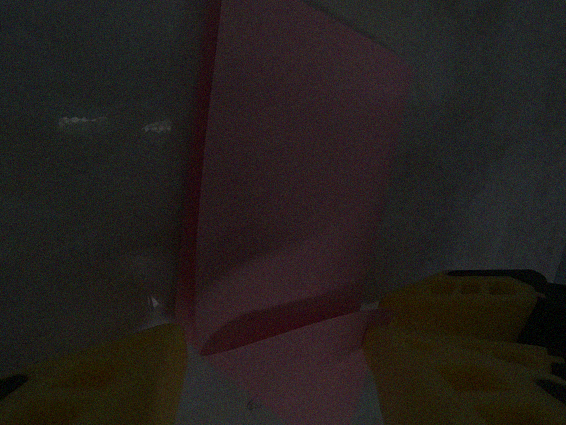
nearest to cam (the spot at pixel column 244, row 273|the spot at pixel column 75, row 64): the spot at pixel column 75, row 64
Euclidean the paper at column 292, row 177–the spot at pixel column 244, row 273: 4 centimeters
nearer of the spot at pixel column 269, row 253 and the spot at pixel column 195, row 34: the spot at pixel column 195, row 34
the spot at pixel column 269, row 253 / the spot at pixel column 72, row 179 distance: 6 centimeters
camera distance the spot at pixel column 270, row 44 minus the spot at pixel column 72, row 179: 2 centimeters
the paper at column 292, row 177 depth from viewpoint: 12 centimeters
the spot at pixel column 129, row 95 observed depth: 8 centimeters
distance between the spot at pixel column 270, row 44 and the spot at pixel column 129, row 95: 4 centimeters
